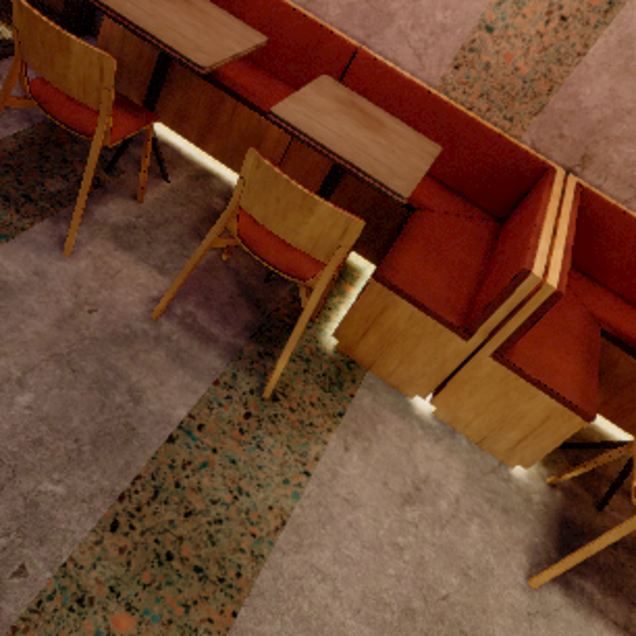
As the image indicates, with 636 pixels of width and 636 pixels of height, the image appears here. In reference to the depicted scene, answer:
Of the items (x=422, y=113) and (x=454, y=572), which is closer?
(x=454, y=572)

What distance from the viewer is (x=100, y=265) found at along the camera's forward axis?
2.68 m

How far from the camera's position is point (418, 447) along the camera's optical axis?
2843 millimetres

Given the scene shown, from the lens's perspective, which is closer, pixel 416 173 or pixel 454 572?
pixel 454 572

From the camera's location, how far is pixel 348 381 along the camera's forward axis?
9.57 feet

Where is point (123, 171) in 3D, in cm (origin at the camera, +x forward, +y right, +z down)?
(319, -98, -73)

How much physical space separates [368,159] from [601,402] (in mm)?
1799

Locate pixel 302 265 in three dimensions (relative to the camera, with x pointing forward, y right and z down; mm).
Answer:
(2537, -74, -203)

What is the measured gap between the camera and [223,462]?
2.32 metres

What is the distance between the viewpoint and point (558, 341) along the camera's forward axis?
3039mm

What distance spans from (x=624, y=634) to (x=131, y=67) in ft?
11.1

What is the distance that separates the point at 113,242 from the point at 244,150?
3.31 ft

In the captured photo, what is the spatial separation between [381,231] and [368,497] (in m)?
1.45

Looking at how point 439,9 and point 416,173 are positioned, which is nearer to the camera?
point 416,173

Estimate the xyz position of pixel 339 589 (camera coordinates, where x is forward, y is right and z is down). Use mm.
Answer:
(2207, 56, 881)

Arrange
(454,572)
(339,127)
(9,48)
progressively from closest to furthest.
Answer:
(454,572)
(339,127)
(9,48)

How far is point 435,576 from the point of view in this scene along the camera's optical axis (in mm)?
2433

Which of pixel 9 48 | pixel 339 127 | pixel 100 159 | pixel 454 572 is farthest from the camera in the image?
pixel 9 48

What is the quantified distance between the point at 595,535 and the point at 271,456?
148 cm

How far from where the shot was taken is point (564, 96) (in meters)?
3.35

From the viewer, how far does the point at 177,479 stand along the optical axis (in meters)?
2.18

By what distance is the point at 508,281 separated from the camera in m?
2.62

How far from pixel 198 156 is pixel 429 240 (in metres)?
1.35
